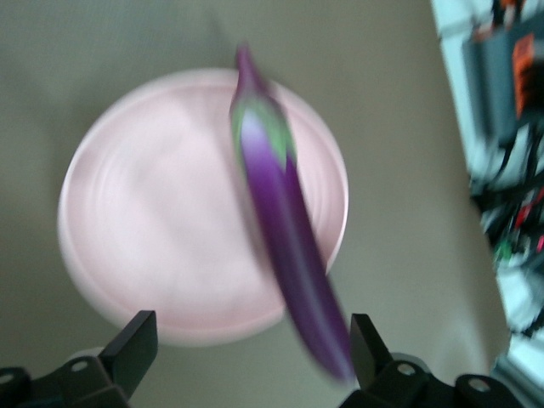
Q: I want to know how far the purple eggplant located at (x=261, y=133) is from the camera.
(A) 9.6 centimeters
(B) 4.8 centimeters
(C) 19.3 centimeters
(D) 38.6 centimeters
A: C
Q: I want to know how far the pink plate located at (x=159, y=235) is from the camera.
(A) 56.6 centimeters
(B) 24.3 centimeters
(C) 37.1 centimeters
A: B
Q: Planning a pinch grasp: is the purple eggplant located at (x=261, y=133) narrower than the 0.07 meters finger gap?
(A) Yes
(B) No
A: A
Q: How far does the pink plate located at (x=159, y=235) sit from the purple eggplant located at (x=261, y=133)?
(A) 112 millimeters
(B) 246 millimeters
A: A
